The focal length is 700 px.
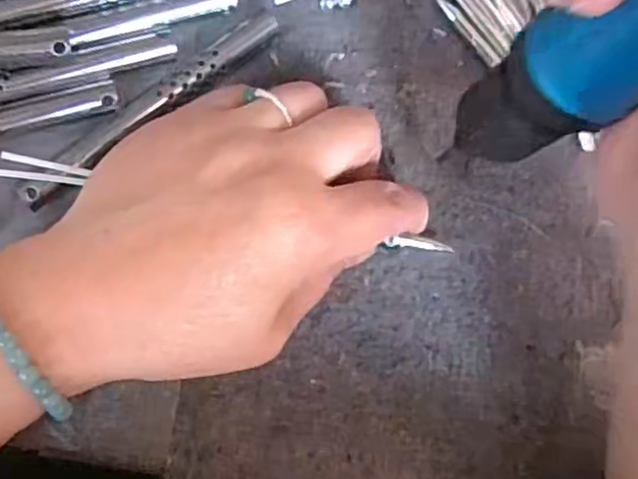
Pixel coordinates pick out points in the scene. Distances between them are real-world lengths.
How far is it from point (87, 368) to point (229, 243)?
0.053m

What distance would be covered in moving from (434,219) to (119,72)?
0.128m

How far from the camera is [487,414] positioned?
0.278 metres

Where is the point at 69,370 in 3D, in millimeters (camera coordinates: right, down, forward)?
(-69, 37, 185)

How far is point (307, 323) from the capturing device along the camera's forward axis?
258 mm

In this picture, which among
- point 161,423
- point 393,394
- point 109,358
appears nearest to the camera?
point 109,358

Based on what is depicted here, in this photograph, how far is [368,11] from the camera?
10.68 inches

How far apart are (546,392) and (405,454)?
0.060 metres

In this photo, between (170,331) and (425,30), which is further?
(425,30)

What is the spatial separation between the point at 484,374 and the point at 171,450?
12.0cm

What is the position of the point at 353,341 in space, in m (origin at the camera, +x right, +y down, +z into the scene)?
(0.011, 0.037, 0.262)

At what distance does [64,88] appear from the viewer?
232mm

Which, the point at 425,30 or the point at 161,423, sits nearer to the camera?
the point at 161,423

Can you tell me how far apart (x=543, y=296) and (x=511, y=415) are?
46 mm

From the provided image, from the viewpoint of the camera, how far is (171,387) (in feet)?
0.789

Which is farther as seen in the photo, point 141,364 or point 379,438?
point 379,438

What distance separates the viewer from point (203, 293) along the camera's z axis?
192mm

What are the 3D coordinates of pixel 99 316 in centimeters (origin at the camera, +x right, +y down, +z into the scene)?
(-6.0, 2.1, 18.5)

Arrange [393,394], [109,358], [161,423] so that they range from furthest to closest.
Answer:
[393,394], [161,423], [109,358]

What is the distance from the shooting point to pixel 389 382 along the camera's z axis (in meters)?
0.265

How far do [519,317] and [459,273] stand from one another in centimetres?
2.8

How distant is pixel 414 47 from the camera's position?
27.5cm

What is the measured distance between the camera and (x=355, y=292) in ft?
0.864
